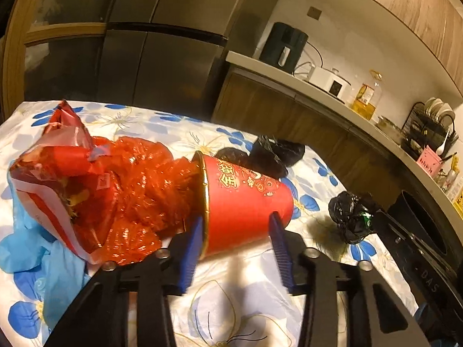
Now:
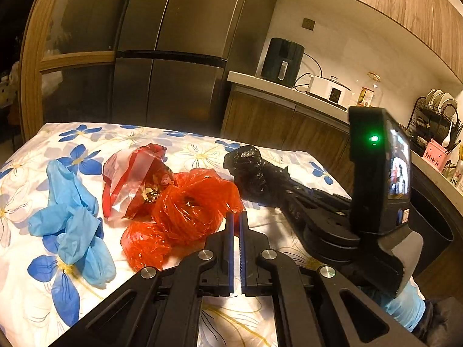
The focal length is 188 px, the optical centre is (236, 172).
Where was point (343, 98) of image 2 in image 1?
[343, 92]
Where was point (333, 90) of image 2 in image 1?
[334, 83]
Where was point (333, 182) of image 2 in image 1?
[337, 183]
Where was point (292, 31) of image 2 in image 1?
[296, 17]
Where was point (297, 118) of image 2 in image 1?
[296, 107]
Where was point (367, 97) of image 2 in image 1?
[366, 94]
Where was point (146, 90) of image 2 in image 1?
[136, 65]
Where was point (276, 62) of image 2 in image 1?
[277, 47]
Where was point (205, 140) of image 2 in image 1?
[204, 127]
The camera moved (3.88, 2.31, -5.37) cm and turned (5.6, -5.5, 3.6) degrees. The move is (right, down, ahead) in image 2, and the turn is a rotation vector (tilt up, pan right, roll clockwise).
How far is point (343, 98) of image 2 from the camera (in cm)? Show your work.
Same point in image 1: (343, 92)
Lens distortion: too large to triangulate
Depth ≈ 88.9 cm
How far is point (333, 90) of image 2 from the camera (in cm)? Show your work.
Same point in image 1: (334, 83)
Lens distortion: too large to triangulate
Depth ≈ 87.6 cm
